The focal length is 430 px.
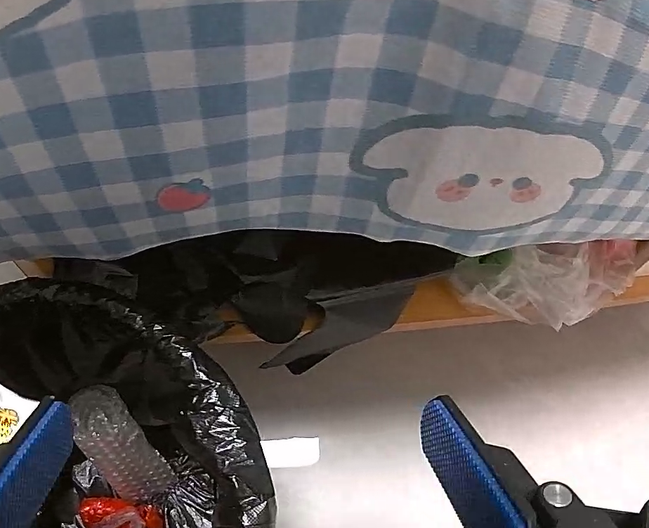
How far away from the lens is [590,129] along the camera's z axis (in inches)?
6.00

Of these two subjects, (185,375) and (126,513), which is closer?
(185,375)

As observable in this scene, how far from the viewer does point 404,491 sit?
0.429 m

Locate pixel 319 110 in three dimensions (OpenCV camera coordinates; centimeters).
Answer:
(-0.1, -5.4, 14.6)

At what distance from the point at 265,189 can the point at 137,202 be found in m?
0.056

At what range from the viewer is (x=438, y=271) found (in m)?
0.318

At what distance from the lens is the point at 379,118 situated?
0.154 metres

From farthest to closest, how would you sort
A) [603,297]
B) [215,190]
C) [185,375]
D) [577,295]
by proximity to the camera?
[603,297]
[577,295]
[185,375]
[215,190]

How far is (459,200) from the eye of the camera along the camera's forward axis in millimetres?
193

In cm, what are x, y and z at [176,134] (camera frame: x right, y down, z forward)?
(-5.0, -4.6, 13.9)

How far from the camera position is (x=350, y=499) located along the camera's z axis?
418mm

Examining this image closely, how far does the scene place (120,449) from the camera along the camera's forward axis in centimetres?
31.2

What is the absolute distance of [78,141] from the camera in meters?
0.130

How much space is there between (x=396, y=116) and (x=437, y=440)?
11.0 cm

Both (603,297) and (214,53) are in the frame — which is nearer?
(214,53)

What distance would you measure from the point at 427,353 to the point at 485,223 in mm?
329

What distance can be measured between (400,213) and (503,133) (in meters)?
0.068

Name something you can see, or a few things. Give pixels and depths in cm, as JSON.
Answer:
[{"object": "floor", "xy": [555, 374], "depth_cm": 51.8}, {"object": "bin liner", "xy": [232, 444], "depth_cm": 19.3}]
